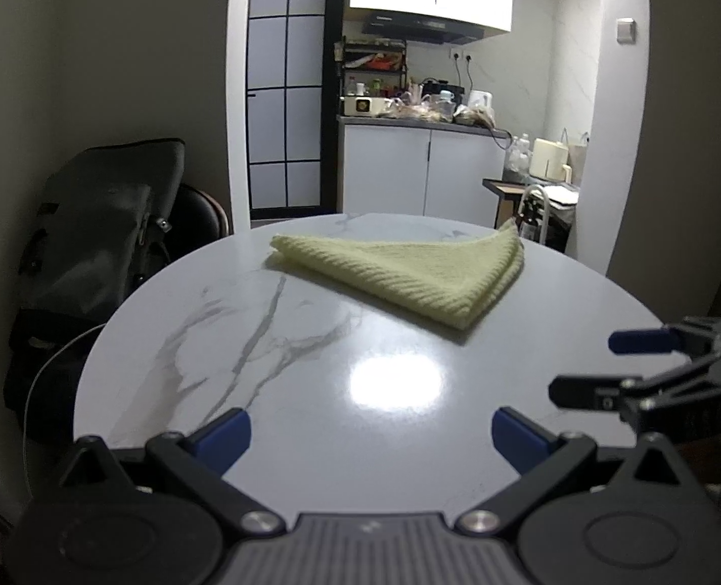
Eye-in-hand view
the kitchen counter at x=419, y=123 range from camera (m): 1.901
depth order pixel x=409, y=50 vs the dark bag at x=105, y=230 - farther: pixel x=409, y=50
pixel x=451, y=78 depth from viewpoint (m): 2.185
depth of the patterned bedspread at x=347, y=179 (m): No patterned bedspread in this image.
